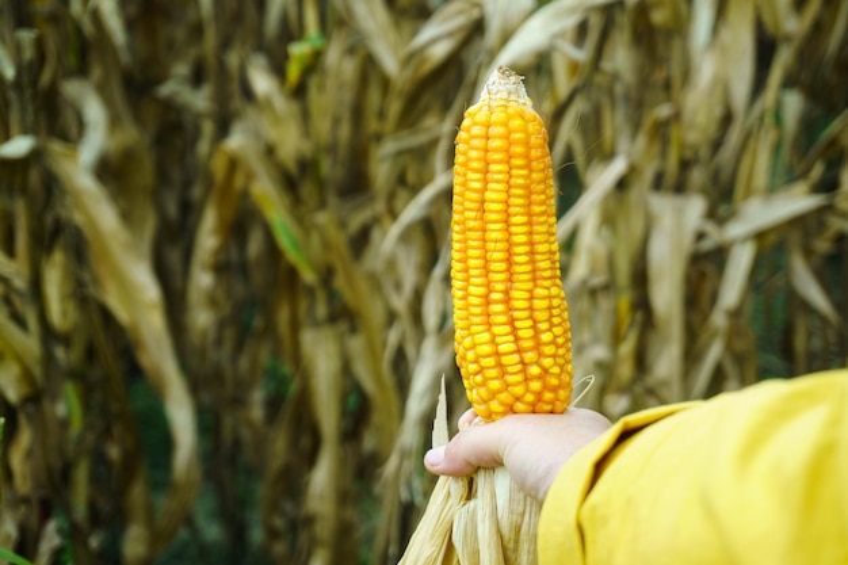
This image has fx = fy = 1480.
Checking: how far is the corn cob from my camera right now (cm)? In camera coordinates, the corn cob has a depth of 75.6 cm.
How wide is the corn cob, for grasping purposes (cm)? Edge to edge, the corn cob spans 5.4 cm.
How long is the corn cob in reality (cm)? Judging from the image, the corn cob is about 17.5 cm long.
